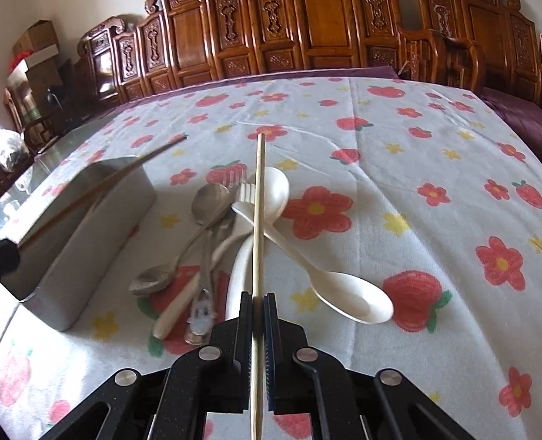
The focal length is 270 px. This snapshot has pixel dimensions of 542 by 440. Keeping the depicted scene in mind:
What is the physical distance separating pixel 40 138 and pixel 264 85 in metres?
1.669

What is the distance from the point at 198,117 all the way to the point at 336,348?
1.583 ft

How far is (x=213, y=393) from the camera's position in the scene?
6.3cm

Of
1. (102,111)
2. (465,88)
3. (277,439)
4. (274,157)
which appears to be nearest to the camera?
(277,439)

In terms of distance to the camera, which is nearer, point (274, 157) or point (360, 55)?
point (274, 157)

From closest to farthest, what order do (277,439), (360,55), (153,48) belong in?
(277,439), (360,55), (153,48)

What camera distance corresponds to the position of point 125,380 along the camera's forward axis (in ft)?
0.191

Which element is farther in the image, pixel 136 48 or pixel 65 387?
pixel 136 48

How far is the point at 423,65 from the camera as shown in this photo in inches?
25.18

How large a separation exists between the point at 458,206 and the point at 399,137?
0.144 m

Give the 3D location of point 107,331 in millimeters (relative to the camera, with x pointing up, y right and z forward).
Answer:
(-91, -135, 177)

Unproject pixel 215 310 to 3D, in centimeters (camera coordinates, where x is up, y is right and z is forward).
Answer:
(-6.2, -3.8, 17.4)

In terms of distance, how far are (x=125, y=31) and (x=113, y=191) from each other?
5.457 ft

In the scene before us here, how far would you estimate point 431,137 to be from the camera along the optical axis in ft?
1.036

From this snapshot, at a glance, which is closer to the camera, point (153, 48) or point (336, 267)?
point (336, 267)

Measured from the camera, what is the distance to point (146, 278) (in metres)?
0.206

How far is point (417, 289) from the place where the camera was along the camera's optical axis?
0.549 feet

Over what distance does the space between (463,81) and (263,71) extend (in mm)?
905

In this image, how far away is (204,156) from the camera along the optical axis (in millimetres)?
358

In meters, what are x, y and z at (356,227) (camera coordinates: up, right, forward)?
(-0.006, 0.073, 0.220)

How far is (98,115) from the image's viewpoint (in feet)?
4.601

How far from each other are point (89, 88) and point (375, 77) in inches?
72.47

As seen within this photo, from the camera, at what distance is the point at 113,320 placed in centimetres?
18.6
